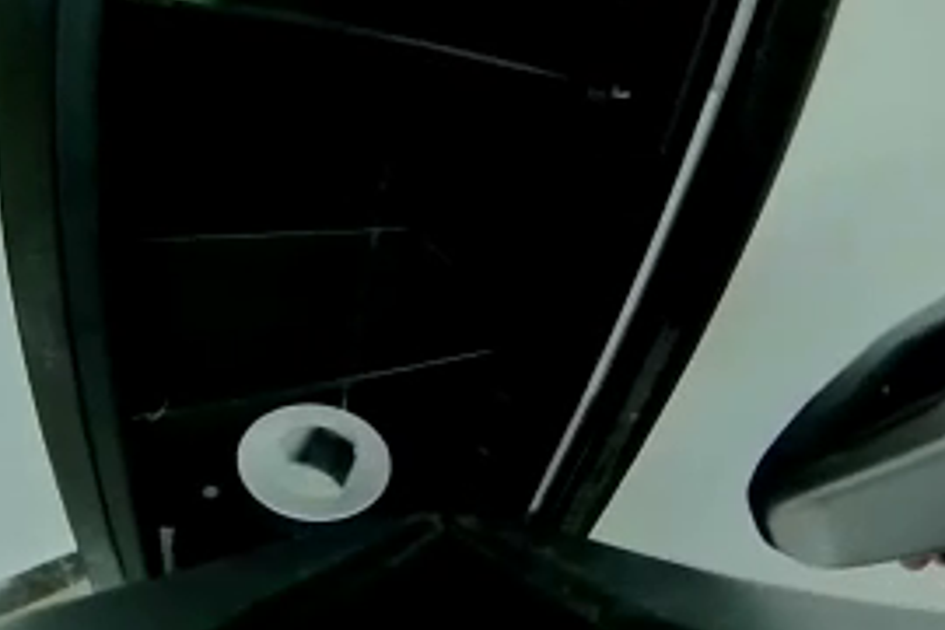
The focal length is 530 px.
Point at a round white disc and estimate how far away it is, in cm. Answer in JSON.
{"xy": [316, 460], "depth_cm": 48.2}
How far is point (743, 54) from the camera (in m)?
0.28
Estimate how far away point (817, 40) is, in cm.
25.9
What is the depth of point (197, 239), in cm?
45.9
